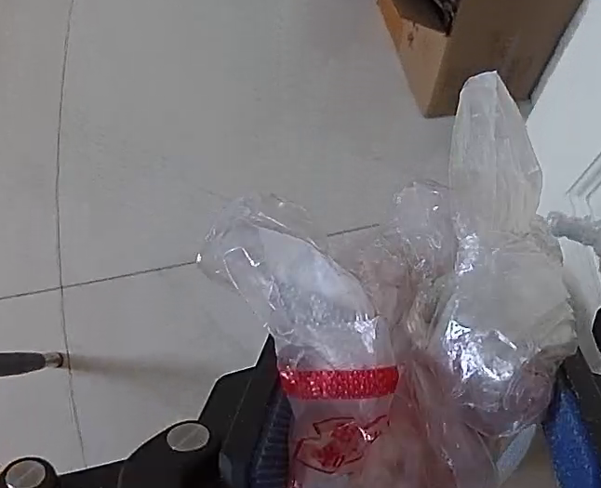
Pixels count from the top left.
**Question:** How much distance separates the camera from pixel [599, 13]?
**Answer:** ~43.7 centimetres

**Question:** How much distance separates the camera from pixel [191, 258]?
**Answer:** ~80.5 centimetres

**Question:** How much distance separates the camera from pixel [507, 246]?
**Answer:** ~11.2 centimetres

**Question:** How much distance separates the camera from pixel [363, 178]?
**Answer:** ~83.4 centimetres

